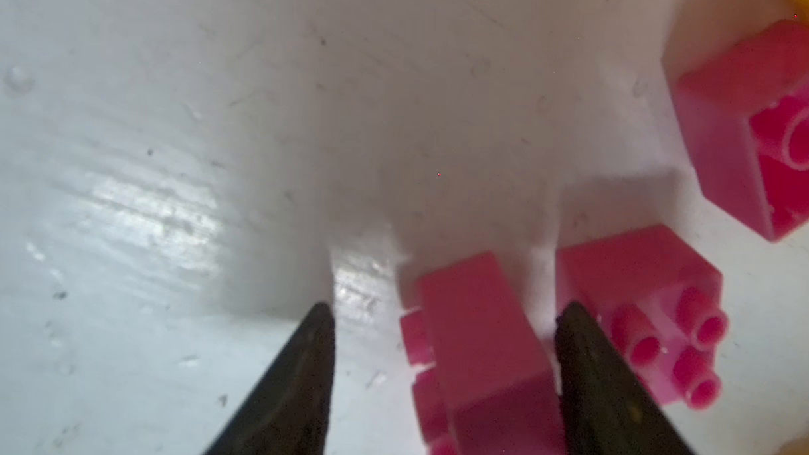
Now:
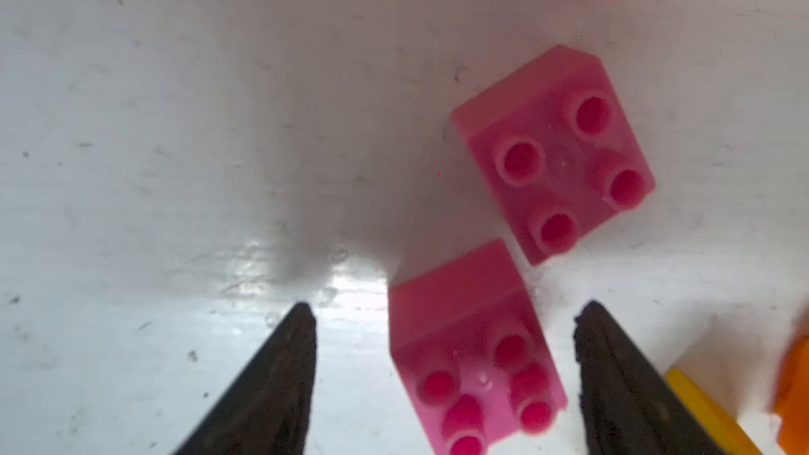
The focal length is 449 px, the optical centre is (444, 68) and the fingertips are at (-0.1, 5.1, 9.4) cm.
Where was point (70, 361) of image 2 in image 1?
[90, 371]
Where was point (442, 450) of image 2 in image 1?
out of view
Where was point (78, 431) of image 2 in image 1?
[63, 446]
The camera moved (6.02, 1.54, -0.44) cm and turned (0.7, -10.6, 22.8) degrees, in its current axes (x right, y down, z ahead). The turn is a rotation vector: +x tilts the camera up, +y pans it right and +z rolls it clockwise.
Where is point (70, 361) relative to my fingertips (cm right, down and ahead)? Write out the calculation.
In image 1: (90, 371)
Lens distortion: small
Corrected for the turn = (90, 371) rotated by (-0.7, 10.6, -22.8) degrees = (332, 440)
Parallax in x = 332 − 70 = 262 px
Pixels from centre = 332 − 444 = -112 px
Depth = (focal length × move right − pixels from centre × move ahead) ÷ parallax = (449 × 6.02 − (-112) × (-0.44)) ÷ 262 = (2702.98 − 49.28) ÷ 262 = 2653.7 ÷ 262 = 10.1 cm
Right of the camera ≈ -8.4 cm
Down from the camera ≈ 6.2 cm
Offset = (right, down, depth) − fingertips = (-8.4, 6.2, 10.1) − (-0.1, 5.1, 9.4) = (-8.3, 1.1, 0.7) cm
Between the fingers? no
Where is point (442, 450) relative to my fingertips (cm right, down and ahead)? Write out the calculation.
In image 1: out of view, so can't triangulate
Depth by eye ≈ 9.6 cm
Right of the camera ≈ 0.0 cm
Down from the camera ≈ 7.6 cm
Offset = (right, down, depth) − fingertips = (0.0, 7.6, 9.6) − (-0.1, 5.1, 9.4) = (0.1, 2.5, 0.2) cm
Between the fingers? no
